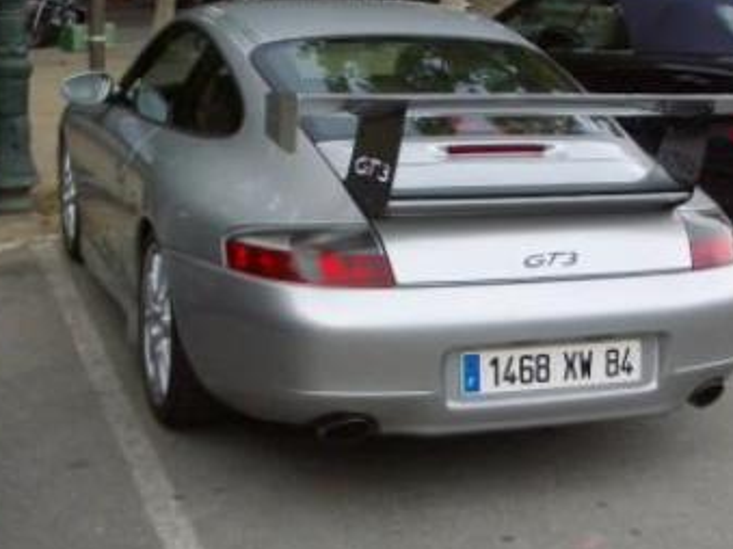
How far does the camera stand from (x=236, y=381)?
13.3 ft

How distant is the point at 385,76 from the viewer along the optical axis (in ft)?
16.1

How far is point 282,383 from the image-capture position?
12.8ft

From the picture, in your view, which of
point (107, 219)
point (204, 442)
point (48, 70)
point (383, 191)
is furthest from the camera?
point (48, 70)

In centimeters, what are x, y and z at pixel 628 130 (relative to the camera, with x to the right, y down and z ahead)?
(88, -49, 470)

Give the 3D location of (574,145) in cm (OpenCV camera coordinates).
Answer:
(65, -40, 438)

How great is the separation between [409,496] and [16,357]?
206cm

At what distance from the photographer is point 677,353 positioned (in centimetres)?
411

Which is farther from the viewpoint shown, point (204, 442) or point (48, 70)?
point (48, 70)

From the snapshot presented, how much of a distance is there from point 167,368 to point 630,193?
1.60m

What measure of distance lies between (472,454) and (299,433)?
23.5 inches

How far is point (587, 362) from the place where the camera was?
4009 mm

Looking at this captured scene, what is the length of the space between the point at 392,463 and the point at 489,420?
1.98 feet

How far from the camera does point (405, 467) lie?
4.44 m

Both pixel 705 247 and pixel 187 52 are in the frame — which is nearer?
pixel 705 247

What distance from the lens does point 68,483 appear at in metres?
4.36

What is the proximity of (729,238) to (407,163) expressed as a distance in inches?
42.5

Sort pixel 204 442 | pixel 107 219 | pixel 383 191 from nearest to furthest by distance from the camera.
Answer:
pixel 383 191 → pixel 204 442 → pixel 107 219

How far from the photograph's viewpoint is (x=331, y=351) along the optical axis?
12.5ft

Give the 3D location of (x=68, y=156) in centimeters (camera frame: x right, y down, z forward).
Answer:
(-140, -55, 679)

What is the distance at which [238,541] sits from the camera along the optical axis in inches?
155

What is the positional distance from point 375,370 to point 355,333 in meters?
0.12
